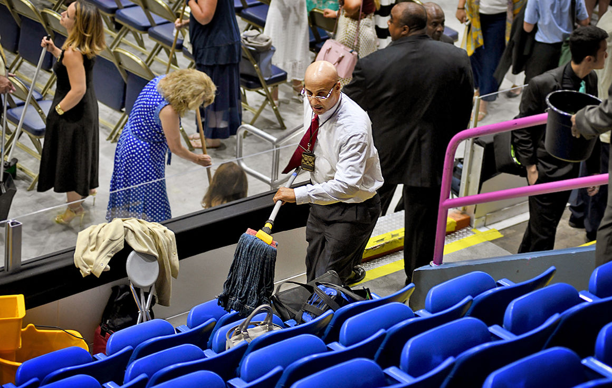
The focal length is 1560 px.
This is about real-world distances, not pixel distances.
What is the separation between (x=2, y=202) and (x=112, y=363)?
14.3 feet

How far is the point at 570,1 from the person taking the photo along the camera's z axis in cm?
1306

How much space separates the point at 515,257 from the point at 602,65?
1300mm

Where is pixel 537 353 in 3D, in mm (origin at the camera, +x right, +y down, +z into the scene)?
(754, 520, 5086)

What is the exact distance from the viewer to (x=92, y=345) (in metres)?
8.55

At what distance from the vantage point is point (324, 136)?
752 centimetres

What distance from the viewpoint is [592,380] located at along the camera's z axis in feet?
16.9

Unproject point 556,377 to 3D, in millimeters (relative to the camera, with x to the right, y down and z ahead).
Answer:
(816, 597, 5098)

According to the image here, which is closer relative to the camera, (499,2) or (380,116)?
(380,116)

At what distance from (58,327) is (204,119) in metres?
5.80

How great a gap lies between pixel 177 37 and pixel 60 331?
6894 millimetres

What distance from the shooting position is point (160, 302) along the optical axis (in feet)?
28.0

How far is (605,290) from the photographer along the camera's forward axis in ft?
22.2

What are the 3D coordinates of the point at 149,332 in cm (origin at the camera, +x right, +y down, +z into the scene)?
(-72, 63, 716)

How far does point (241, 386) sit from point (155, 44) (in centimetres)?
1275

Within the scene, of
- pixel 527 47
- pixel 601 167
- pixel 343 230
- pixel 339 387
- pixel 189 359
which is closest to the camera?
pixel 339 387

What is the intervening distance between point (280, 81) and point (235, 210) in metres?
5.38

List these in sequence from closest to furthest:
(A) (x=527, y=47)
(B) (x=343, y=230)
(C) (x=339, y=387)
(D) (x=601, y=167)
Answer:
1. (C) (x=339, y=387)
2. (B) (x=343, y=230)
3. (D) (x=601, y=167)
4. (A) (x=527, y=47)

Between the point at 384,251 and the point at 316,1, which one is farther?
the point at 316,1

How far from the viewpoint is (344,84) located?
12.3 m

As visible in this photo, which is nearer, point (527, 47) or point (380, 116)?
point (380, 116)

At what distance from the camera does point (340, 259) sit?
26.5 feet

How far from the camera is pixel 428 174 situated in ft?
30.0
